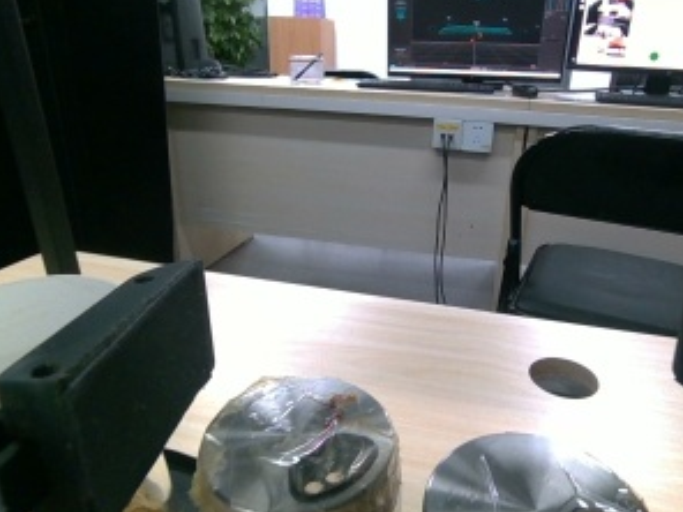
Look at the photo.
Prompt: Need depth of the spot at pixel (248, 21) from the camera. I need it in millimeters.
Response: 3910 mm

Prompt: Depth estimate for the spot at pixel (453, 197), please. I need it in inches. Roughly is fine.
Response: 61 in

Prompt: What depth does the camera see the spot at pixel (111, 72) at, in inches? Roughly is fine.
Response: 53 in

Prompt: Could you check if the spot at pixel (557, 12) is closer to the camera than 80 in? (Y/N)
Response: Y

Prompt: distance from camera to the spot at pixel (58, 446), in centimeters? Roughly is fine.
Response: 6 cm

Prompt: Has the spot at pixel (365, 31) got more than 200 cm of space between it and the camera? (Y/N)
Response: Y

